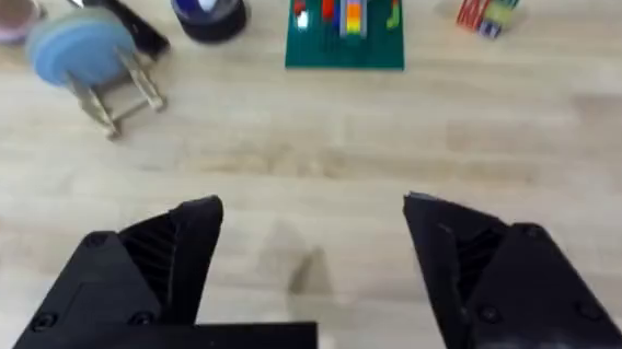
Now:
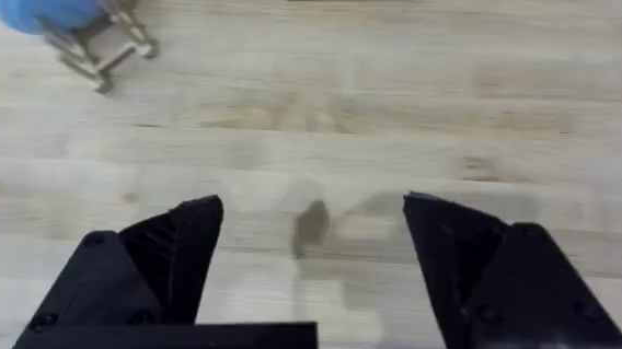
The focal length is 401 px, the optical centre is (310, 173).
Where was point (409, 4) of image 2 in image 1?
[390, 76]
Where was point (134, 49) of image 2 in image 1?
[147, 103]
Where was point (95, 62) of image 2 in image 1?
[109, 113]
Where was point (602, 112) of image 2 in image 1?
[560, 166]
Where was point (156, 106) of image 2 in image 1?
[160, 152]
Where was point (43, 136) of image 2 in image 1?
[50, 176]
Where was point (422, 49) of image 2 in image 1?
[400, 110]
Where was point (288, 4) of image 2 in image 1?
[286, 72]
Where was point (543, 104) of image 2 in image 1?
[508, 158]
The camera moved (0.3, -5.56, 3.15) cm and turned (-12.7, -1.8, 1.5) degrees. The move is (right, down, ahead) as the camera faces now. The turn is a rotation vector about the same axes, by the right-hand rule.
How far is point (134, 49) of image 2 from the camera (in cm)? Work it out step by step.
Match in image 1: (147, 103)
Lens distortion: small
Corrected for the turn = (147, 103) rotated by (12.7, 1.8, -1.5) degrees = (148, 12)
Disparity in y = 12 - 49 = -37 px
Pixels from centre = 12 - 173 = -161 px
Depth = (focal length * move down - pixels from centre * move ahead) / disparity = (401 * (-5.56) - (-161) * 3.15) / (-37) = (-2229.56 - (-507.15)) / (-37) = -1722.41 / (-37) = 46.6 cm
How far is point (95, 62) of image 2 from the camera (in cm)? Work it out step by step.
Match in image 1: (109, 113)
Lens distortion: small
Corrected for the turn = (109, 113) rotated by (12.7, 1.8, -1.5) degrees = (111, 25)
Disparity in y = 25 - 62 = -37 px
Pixels from centre = 25 - 173 = -148 px
Depth = (focal length * move down - pixels from centre * move ahead) / disparity = (401 * (-5.56) - (-148) * 3.15) / (-37) = (-2229.56 - (-466.2)) / (-37) = -1763.36 / (-37) = 47.7 cm
